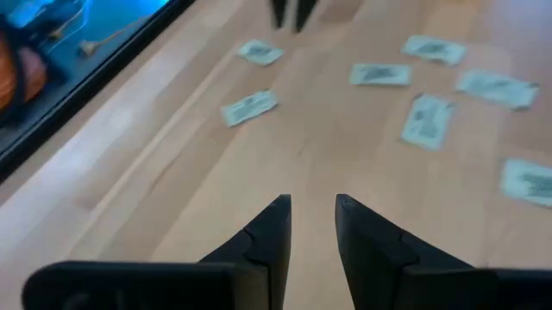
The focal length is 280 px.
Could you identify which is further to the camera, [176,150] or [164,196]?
[176,150]

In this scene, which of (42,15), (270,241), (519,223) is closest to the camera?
(270,241)

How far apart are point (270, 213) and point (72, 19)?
11.487 feet

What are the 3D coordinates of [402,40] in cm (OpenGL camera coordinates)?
(15.2, 14.5, -34.0)

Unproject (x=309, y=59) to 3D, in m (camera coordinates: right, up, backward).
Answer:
(0.039, 0.124, -0.352)

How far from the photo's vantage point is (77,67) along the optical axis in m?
2.154

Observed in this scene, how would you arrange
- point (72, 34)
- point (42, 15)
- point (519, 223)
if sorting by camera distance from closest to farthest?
point (519, 223), point (72, 34), point (42, 15)

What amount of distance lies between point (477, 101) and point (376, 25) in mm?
165

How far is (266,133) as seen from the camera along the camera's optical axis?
11.81 inches

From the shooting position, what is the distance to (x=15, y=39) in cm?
190.9

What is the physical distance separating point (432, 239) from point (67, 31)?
3.327 meters

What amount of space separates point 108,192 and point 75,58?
8.416ft

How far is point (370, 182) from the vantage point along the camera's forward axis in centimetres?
24.7

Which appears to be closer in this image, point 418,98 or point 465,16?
point 418,98

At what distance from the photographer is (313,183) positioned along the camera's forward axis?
10.11 inches

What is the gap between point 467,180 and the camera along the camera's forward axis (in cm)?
23.2

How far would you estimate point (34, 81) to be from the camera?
77.44 inches

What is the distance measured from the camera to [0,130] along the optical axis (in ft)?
6.039

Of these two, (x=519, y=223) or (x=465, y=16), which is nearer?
(x=519, y=223)

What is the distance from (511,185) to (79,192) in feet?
1.357

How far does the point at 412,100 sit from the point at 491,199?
119 mm

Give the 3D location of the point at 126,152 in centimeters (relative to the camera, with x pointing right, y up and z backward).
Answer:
(-17.6, 0.6, -32.3)

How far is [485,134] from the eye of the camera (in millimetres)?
251
